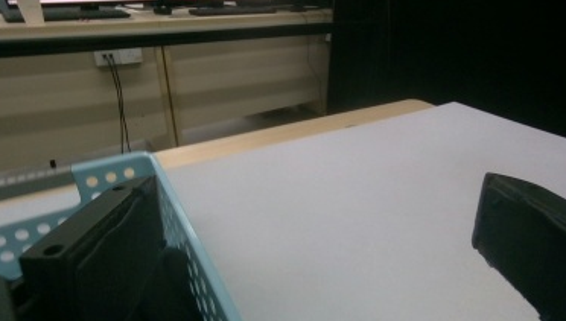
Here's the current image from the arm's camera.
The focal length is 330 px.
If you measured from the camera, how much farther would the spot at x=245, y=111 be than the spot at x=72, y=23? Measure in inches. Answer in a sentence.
Depth difference is 20.0 inches.
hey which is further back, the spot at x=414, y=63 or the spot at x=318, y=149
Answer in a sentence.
My answer is the spot at x=414, y=63.
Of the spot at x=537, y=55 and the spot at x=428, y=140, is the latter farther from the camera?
No.
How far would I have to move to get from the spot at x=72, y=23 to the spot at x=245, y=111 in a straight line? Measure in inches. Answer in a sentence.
It's about 31.6 inches.
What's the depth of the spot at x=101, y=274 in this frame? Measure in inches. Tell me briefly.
Roughly 2.5 inches from the viewpoint.
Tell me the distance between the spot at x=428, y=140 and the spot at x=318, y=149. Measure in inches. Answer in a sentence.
My estimate is 7.1 inches.
